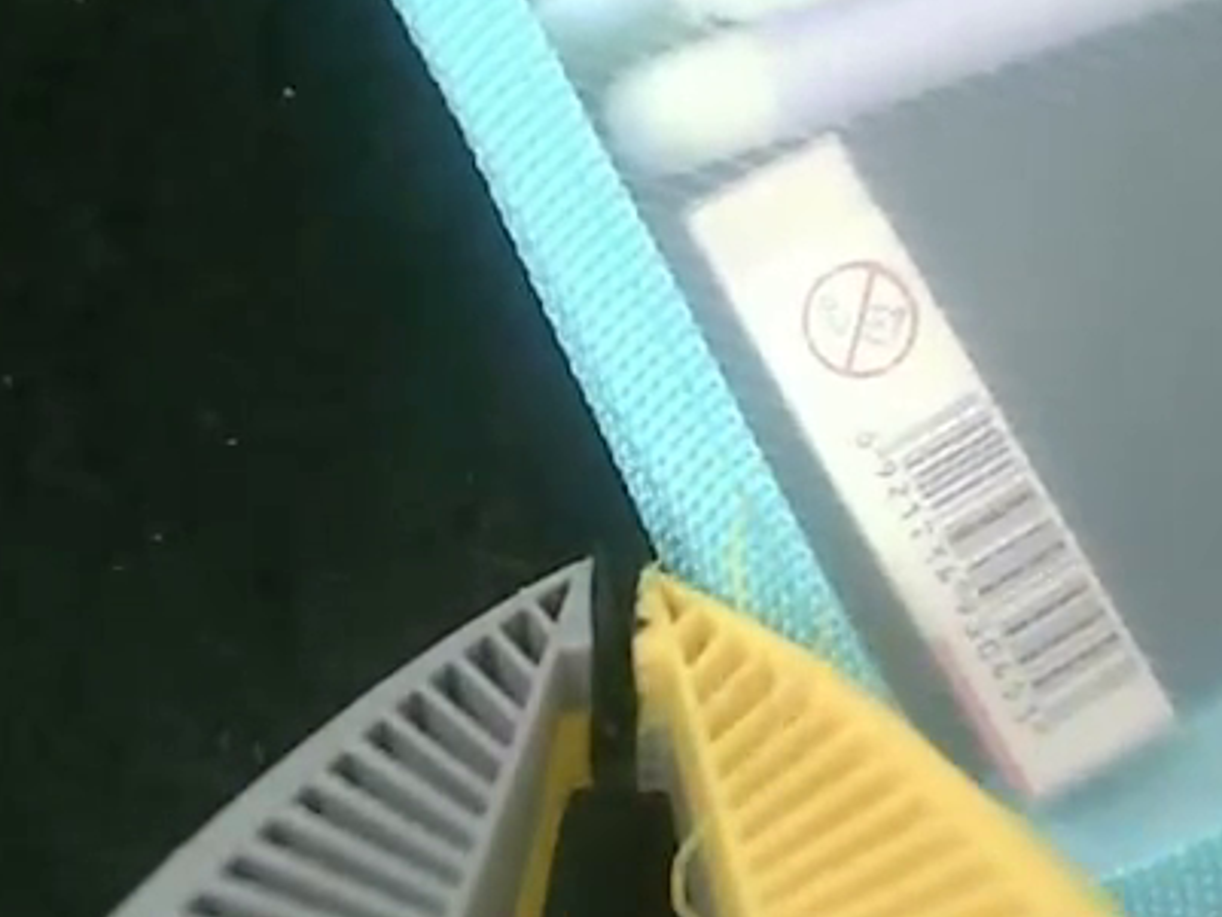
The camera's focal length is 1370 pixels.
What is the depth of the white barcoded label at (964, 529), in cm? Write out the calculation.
Actual span ≈ 7.6 cm
Opposite edges: (756, 172), (1102, 764)
Span in pixels = sqrt((1102 - 756)^2 + (764 - 172)^2) = 686 px
Depth = focal length * actual span / span in pixels = 1370 * 7.6 / 686 = 15.2 cm
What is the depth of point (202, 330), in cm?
17.3
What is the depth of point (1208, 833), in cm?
14.4
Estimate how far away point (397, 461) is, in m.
0.167
